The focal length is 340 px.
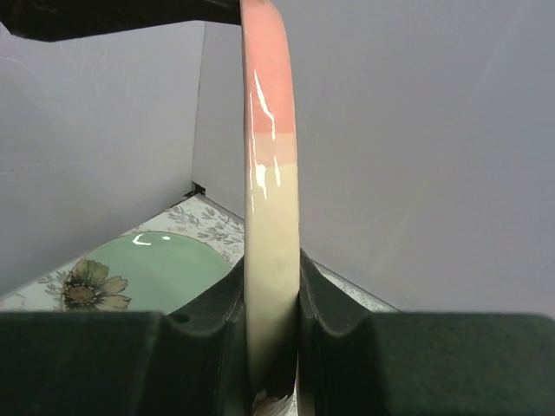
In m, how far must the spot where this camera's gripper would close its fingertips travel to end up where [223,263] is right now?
0.348

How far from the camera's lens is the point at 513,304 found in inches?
17.08

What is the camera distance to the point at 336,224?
52.7 cm

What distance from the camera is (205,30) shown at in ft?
1.645

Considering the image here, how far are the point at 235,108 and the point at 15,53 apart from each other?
28.4 cm

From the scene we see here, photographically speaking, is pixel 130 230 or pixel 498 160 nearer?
pixel 498 160

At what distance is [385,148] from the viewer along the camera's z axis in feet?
1.452

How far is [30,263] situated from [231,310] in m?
0.462

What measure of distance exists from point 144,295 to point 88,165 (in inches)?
7.26

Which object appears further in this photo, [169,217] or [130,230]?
[169,217]

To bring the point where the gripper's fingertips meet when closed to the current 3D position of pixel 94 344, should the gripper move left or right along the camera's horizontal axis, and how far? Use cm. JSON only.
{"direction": "left", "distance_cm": 1.6}

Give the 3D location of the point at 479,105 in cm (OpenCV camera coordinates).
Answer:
(22.2, -11.7, 37.1)

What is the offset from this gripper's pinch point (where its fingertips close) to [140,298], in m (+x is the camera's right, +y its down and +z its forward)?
(-0.166, 0.087, 0.266)

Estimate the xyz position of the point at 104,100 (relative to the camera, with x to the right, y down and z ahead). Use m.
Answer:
(-0.213, -0.138, 0.416)

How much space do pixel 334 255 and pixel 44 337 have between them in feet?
1.749

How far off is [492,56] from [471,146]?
0.310 feet

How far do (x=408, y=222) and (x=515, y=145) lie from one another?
153mm

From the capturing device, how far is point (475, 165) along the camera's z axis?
0.396 meters

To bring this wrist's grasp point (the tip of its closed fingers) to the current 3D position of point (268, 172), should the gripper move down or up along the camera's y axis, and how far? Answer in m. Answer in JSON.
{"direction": "up", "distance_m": 0.029}

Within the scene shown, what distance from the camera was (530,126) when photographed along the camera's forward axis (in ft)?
1.165

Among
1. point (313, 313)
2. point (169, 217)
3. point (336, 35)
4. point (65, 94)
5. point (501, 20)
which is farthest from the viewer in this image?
point (169, 217)

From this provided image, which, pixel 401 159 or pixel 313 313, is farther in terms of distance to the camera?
pixel 401 159

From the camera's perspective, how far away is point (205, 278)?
467 millimetres

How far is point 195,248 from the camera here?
0.498m

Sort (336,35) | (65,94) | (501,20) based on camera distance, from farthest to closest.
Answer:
(336,35) > (65,94) > (501,20)

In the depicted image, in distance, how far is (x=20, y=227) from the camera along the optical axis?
397mm

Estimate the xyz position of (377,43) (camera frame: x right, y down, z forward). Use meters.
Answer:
(0.118, -0.198, 0.398)
